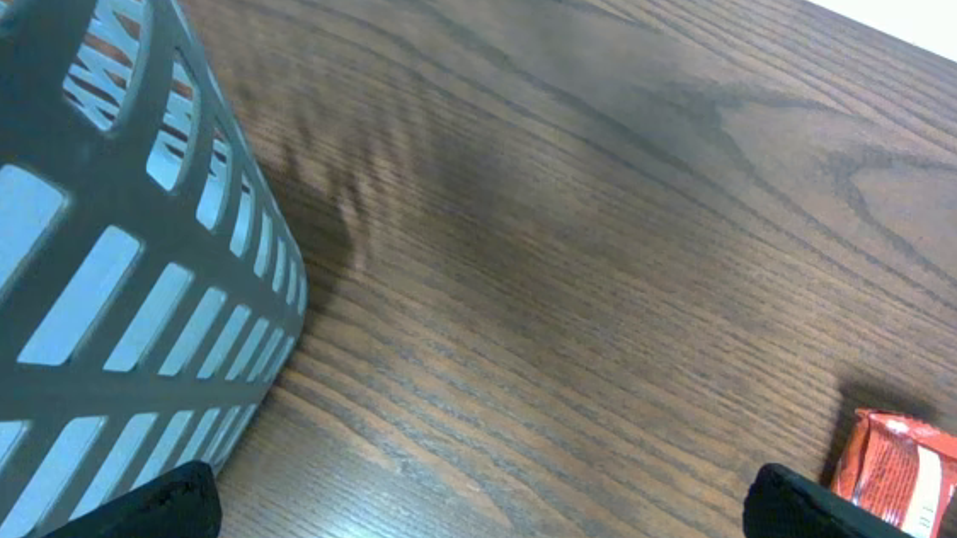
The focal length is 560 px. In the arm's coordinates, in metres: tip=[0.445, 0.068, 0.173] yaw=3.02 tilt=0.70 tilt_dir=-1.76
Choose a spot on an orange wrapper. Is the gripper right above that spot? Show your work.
Orange wrapper: at (906, 462)
Where the gripper would land: (455, 458)
Error right in the picture ≈ 0.200 m
Error up in the picture ≈ 0.000 m
Picture right, in the arm's axes = (cos(yaw), sin(yaw)) = (cos(3.02), sin(3.02)) = (-0.993, 0.121)
Picture up, in the arm's axes = (-sin(yaw), cos(yaw)) = (-0.121, -0.993)
Move = error right × picture right + error up × picture up = 0.200 × (-0.993, 0.121) + 0.000 × (-0.121, -0.993) = (-0.199, 0.024) m
Target = tip + move = (0.445, 0.068) + (-0.199, 0.024) = (0.246, 0.092) m
Length of the move = √((-0.199)² + 0.024²) = 0.200 m
Lined up (within 0.02 m)? 0.200 ≥ 0.02, so no
